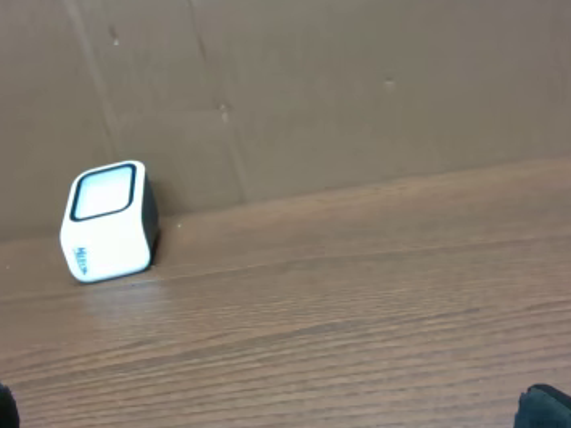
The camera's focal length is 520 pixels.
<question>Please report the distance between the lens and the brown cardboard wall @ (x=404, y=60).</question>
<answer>about 21.9 inches</answer>
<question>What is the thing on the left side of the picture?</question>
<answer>It's a small white device-like object with rounded corners and a dark-bordered panel on top.</answer>
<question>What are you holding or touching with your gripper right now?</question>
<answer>Nothing</answer>
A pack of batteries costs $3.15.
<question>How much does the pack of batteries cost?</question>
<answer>$3.15</answer>
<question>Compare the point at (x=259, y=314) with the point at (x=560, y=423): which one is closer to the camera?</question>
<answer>the point at (x=560, y=423)</answer>
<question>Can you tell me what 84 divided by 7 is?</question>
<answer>12</answer>
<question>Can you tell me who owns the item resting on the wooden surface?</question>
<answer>I can't tell who owns it from a photo.</answer>
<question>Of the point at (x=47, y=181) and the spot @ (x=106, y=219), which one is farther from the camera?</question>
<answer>the point at (x=47, y=181)</answer>
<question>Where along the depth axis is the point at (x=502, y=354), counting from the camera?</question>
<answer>about 13.3 inches</answer>
